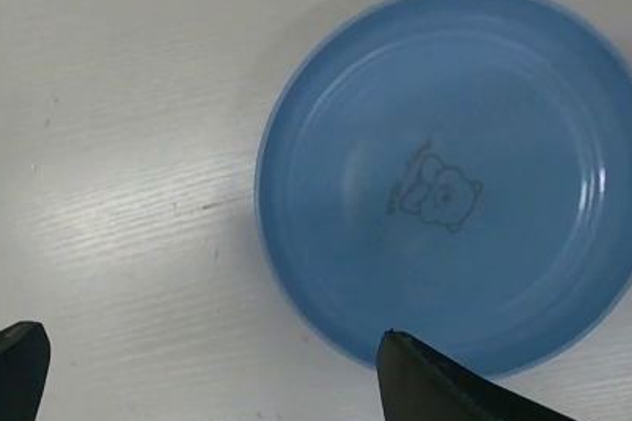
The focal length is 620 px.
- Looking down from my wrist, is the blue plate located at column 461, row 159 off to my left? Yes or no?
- No
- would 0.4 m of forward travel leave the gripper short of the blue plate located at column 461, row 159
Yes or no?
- No
